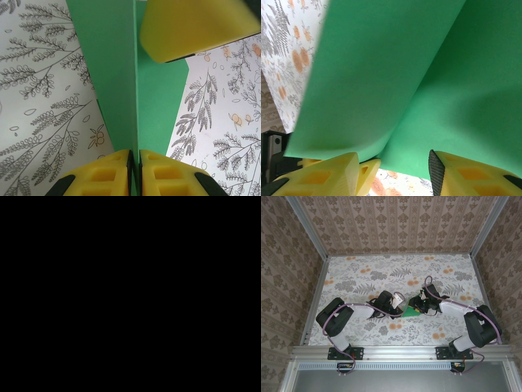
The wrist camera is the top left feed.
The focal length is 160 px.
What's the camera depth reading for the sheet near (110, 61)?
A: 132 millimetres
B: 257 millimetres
A: 132 millimetres
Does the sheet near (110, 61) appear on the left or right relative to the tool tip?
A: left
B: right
A: left
